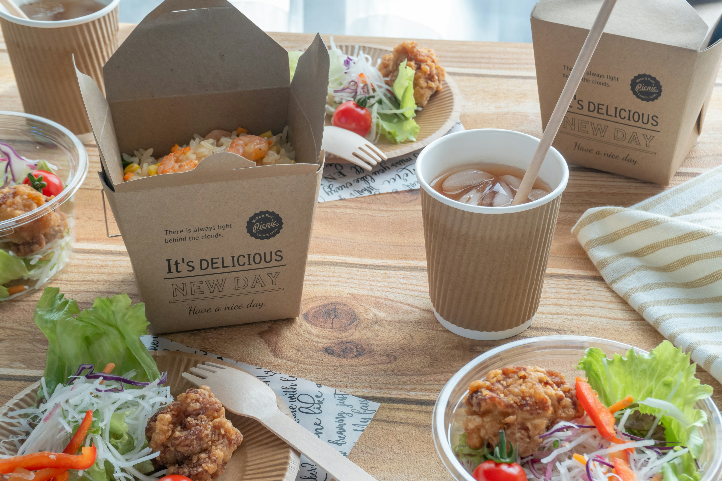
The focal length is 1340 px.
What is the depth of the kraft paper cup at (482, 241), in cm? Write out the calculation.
Edge pixels: (489, 128), (489, 340)
Actual size ≈ 12.0 cm
Apparent size = 340 - 128 = 212 px
Distance = focal length · actual size / apparent size = 1340 · 12.0 / 212 = 75.8 cm
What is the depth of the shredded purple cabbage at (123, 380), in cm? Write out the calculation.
Edge pixels: (76, 373), (165, 382)
Actual size ≈ 4.9 cm
Apparent size = √((165 - 76)² + (382 - 373)²) = 89 px
Distance = focal length · actual size / apparent size = 1340 · 4.9 / 89 = 73.8 cm
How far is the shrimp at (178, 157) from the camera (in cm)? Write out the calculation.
Edge pixels: (158, 166), (198, 162)
Actual size ≈ 2.4 cm
Apparent size = √((198 - 158)² + (166 - 162)²) = 40 px
Distance = focal length · actual size / apparent size = 1340 · 2.4 / 40 = 80.4 cm
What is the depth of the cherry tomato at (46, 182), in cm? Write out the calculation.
Edge pixels: (29, 173), (61, 191)
Actual size ≈ 2.3 cm
Apparent size = √((61 - 29)² + (191 - 173)²) = 37 px
Distance = focal length · actual size / apparent size = 1340 · 2.3 / 37 = 83.3 cm
